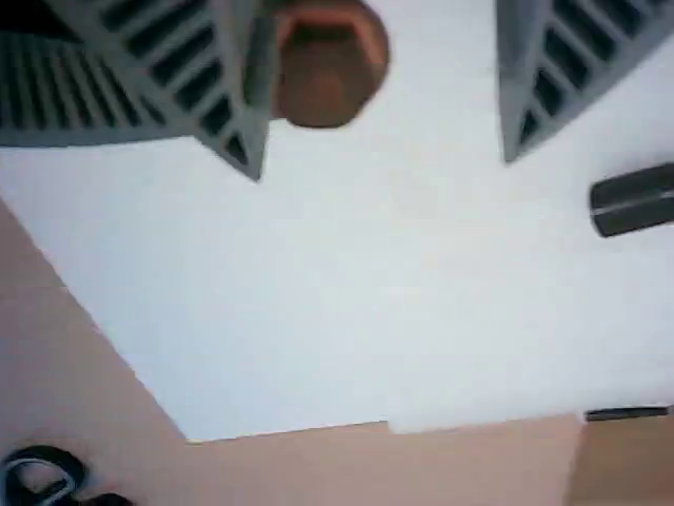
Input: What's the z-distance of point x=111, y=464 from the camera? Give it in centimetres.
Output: 22.0
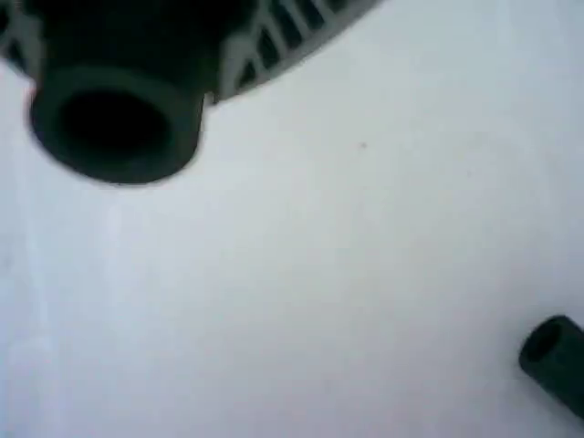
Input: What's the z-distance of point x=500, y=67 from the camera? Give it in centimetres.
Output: 20.6
